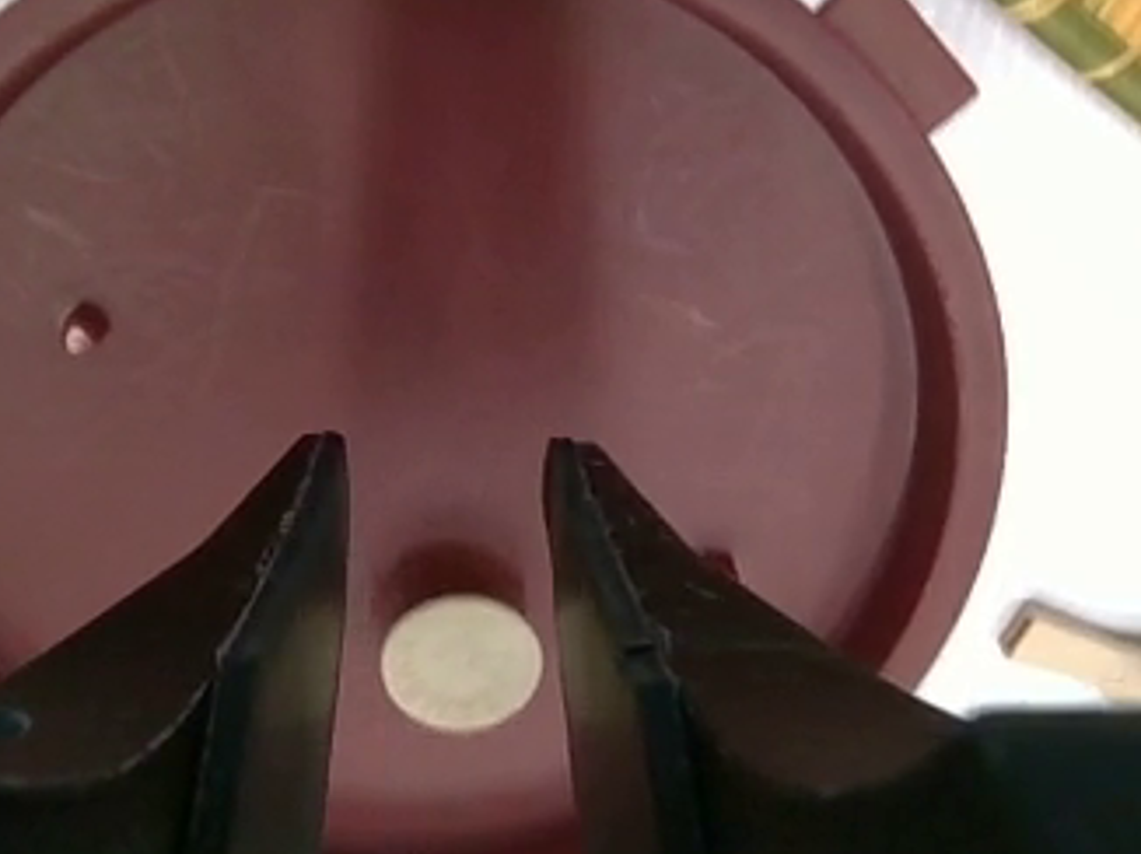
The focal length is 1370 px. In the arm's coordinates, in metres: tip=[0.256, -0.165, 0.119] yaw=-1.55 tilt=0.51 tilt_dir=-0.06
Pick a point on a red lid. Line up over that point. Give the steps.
Red lid: at (449, 169)
Where the gripper would land: (451, 400)
Error right in the image ≈ 0.000 m
Error up in the image ≈ 0.030 m
Image right, in the arm's axes = (cos(yaw), sin(yaw)) = (cos(-1.55), sin(-1.55)) = (0.021, -1.000)
Image up, in the arm's axes = (-sin(yaw), cos(yaw)) = (1.000, 0.021)
Move = error right × image right + error up × image up = 0.000 × (0.021, -1.000) + 0.030 × (1.000, 0.021) = (0.030, 0.001) m
Goal = tip + move = (0.256, -0.165) + (0.030, 0.001) = (0.286, -0.164) m
Length of the move = √(0.030² + 0.001²) = 0.030 m
Lined up already (within 0.02 m)? 0.030 ≥ 0.02, so no
